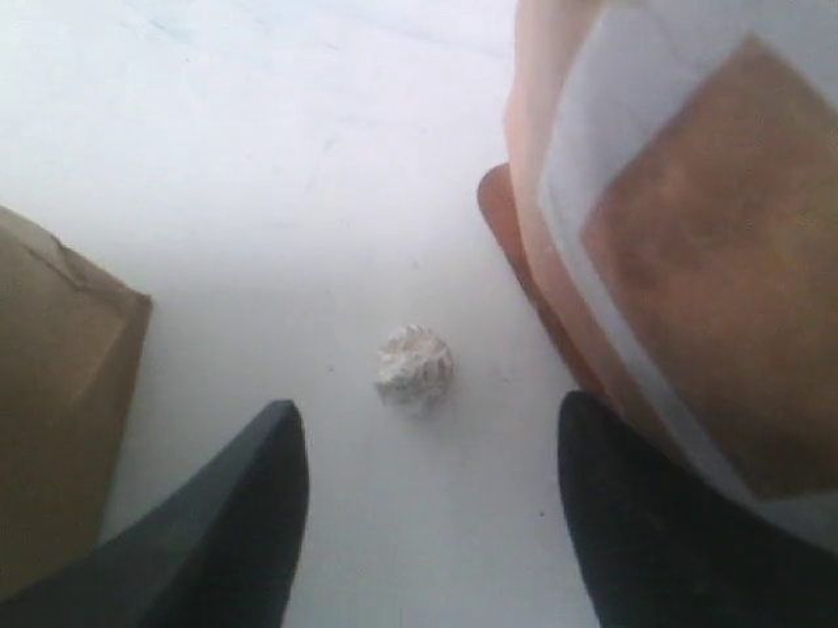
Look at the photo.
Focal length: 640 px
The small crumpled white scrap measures 2 cm across.
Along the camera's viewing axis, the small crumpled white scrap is 15 cm out.
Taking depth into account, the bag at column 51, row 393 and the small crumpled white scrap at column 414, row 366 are 8 cm apart.
